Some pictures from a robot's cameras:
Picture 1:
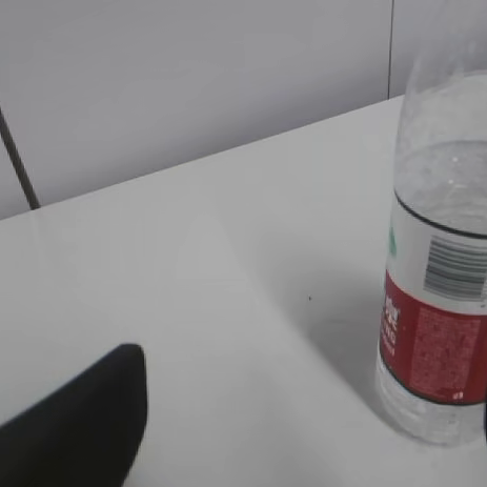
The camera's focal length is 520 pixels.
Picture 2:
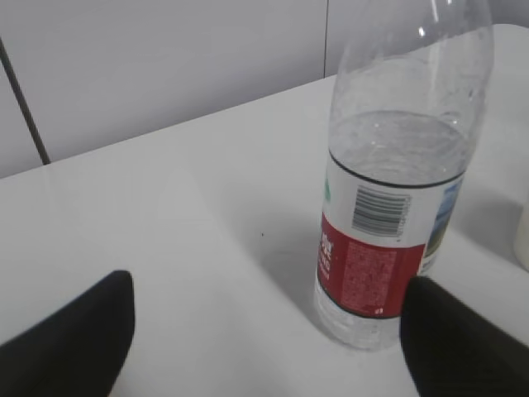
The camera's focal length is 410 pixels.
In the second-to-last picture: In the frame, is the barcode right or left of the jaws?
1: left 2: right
2
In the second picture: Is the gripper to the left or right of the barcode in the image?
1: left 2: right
1
